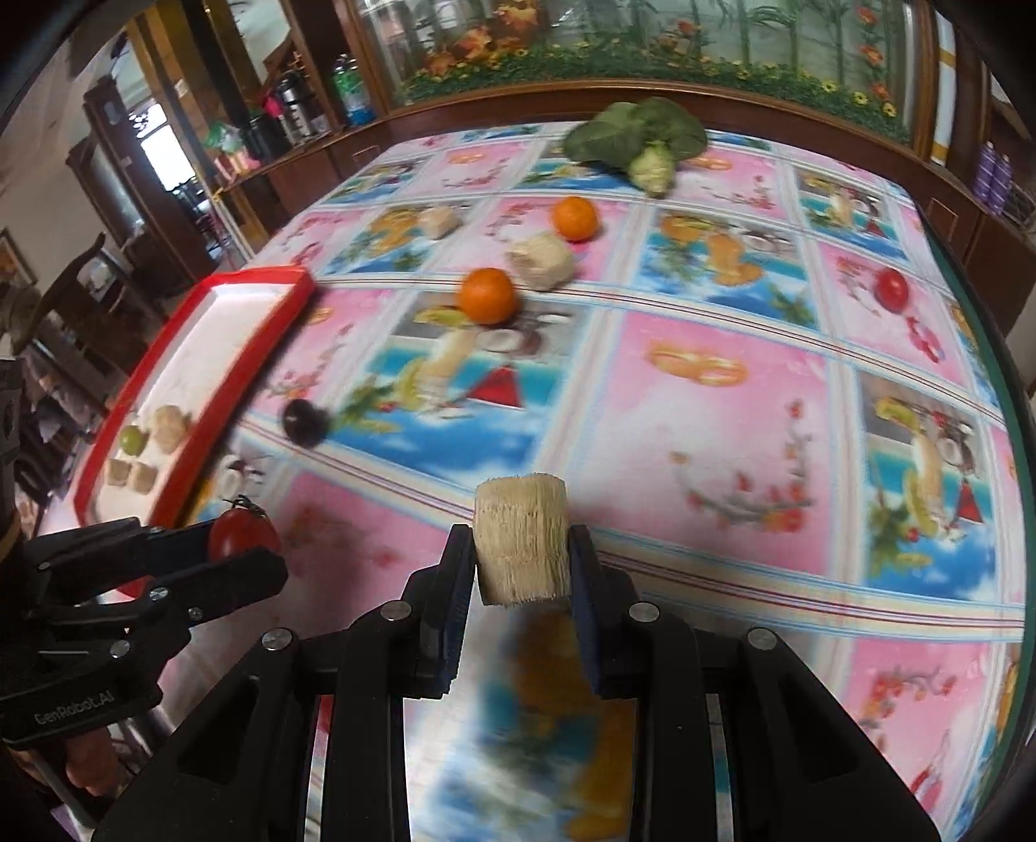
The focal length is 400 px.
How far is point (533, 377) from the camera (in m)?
0.201
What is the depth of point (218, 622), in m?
0.156
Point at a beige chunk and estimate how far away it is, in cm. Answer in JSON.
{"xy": [519, 513], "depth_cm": 10.8}
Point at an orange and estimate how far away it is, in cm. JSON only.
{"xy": [487, 296], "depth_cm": 20.6}
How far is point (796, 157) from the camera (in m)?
0.277
